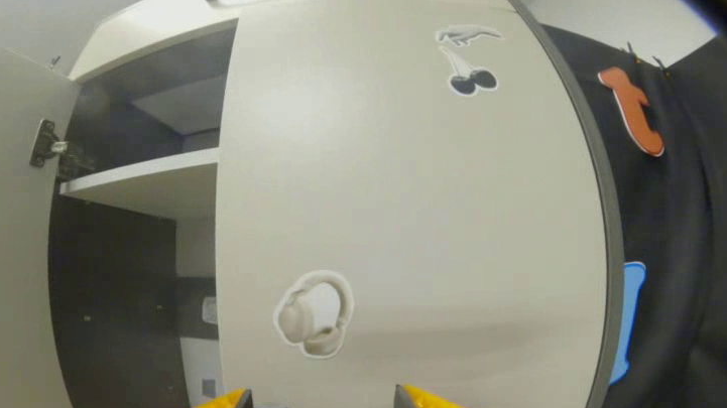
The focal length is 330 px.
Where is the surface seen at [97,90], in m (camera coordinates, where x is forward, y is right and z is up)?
(0.290, -0.327, 0.190)

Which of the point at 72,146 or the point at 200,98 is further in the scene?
the point at 200,98

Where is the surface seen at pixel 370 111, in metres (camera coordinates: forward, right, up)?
(0.202, 0.006, 0.068)

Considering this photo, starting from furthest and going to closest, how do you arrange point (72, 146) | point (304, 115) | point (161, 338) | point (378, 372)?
point (161, 338) → point (72, 146) → point (304, 115) → point (378, 372)

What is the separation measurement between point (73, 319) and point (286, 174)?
0.32m

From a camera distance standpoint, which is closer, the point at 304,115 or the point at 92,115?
the point at 304,115

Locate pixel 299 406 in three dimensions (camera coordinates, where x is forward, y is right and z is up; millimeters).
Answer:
(155, -35, -136)

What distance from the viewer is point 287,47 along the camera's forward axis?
0.22 meters

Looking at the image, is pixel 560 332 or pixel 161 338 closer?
pixel 560 332

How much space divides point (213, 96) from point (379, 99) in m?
0.31

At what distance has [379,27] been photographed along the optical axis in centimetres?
22.6

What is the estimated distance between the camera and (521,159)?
191mm

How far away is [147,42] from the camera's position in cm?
25.2

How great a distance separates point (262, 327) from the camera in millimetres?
167

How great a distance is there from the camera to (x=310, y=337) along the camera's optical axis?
0.543ft

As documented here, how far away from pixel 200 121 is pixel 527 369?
1.874ft

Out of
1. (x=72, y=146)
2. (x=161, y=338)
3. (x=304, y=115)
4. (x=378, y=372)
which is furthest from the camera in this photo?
(x=161, y=338)

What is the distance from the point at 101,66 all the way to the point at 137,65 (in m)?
0.05

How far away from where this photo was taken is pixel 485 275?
17.3cm

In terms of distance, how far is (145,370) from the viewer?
1.111ft

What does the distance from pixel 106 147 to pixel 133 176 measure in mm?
159

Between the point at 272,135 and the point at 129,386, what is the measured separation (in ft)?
1.42

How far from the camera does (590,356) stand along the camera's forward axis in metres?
0.16
